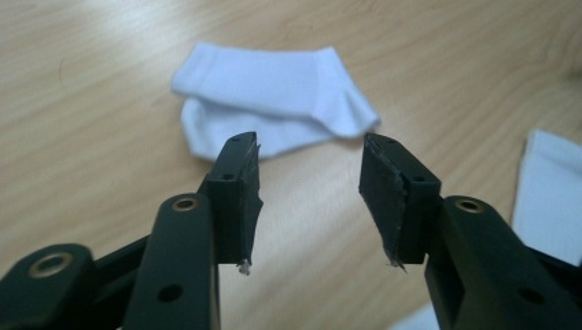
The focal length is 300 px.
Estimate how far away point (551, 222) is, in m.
0.185
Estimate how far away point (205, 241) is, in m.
0.063
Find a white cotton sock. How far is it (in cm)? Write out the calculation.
Pixel: (283, 85)
Edges: (183, 65), (364, 98)
Span in pixels = sqrt((364 - 183)^2 + (98 - 65)^2) = 184 px
True span: about 13.5 cm
Depth = focal length * true span / span in pixels = 300 * 13.5 / 184 = 22.0 cm
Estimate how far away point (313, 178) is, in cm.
20.1
